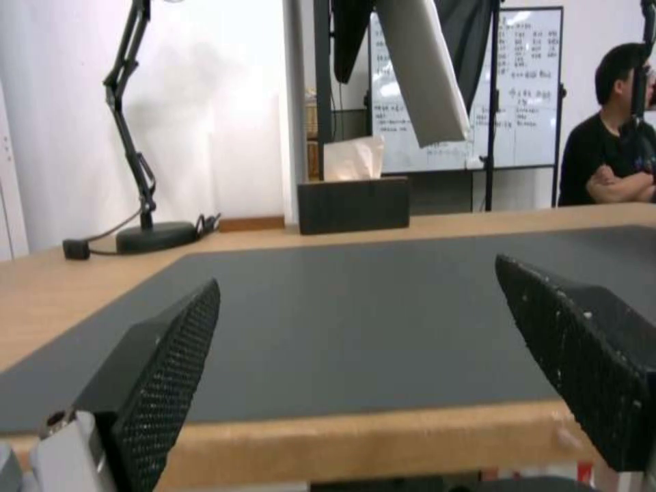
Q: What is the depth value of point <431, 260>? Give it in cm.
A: Approximately 43.7cm.
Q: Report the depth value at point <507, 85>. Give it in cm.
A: Approximately 264.6cm.
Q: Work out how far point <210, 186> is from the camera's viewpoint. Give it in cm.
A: Approximately 85.0cm.
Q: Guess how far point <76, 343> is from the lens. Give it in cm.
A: Approximately 27.0cm.
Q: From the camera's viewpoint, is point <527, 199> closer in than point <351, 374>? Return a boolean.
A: False
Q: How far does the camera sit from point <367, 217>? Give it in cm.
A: Approximately 68.8cm.
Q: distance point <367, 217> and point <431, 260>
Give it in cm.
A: Approximately 26.4cm.
